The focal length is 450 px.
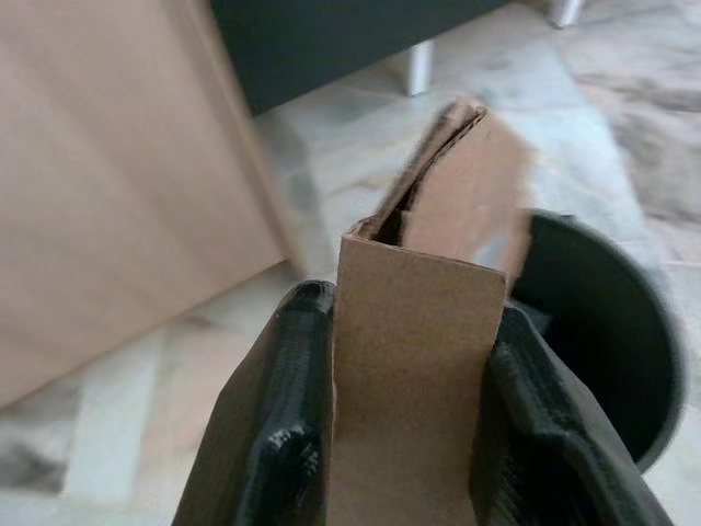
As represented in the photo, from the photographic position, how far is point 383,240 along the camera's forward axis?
0.09m

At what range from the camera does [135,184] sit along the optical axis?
1.358 ft

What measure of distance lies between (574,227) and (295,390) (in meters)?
0.48

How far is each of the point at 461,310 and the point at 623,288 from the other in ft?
1.55

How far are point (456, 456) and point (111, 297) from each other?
0.55 m

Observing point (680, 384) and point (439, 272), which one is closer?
point (439, 272)

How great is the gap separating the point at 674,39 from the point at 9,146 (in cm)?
119.5

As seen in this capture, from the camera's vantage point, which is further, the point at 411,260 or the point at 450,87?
the point at 450,87

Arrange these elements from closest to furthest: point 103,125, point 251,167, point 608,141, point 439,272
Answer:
1. point 439,272
2. point 103,125
3. point 251,167
4. point 608,141

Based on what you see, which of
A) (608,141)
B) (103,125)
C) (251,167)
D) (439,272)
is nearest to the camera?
(439,272)

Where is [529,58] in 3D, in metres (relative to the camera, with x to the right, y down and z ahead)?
(0.379, -0.434, 0.949)

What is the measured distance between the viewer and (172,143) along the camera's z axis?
397mm

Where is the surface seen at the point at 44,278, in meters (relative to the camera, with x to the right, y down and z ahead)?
(-0.318, 0.019, 0.454)

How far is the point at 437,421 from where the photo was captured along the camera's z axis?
3.12 inches

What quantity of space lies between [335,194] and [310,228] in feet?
0.27

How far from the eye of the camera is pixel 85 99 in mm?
328

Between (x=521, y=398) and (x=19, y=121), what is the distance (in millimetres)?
385

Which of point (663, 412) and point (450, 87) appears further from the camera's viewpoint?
point (450, 87)

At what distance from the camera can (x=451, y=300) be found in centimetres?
7.3

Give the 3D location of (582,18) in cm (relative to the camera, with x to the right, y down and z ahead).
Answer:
(51.4, -54.5, 99.1)

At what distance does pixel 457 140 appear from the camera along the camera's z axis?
9.2cm

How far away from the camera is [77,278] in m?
0.48

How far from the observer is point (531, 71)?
93.5 cm
